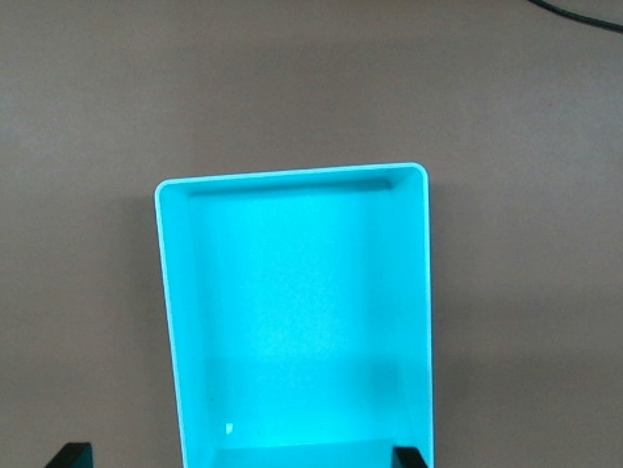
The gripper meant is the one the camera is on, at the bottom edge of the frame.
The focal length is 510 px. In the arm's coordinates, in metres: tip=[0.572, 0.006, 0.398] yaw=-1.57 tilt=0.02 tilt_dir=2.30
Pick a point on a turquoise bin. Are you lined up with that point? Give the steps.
Turquoise bin: at (296, 270)
Going straight down, the gripper lands at: (271, 280)
Offset right in the picture ≈ 0.027 m
Offset up in the picture ≈ 0.011 m
Picture right, in the arm's axes = (cos(yaw), sin(yaw)) = (cos(-1.57), sin(-1.57)) = (0.001, -1.000)
Picture up, in the arm's axes = (-sin(yaw), cos(yaw)) = (1.000, 0.001)
Move = offset right · picture right + offset up · picture up = 0.027 · (0.001, -1.000) + 0.011 · (1.000, 0.001) = (0.011, -0.027) m
Goal = tip + move = (0.572, 0.006) + (0.011, -0.027) = (0.583, -0.021) m
Length of the move = √(0.011² + (-0.027)²) = 0.029 m
Lined up (within 0.02 m)? 0.029 ≥ 0.02, so no
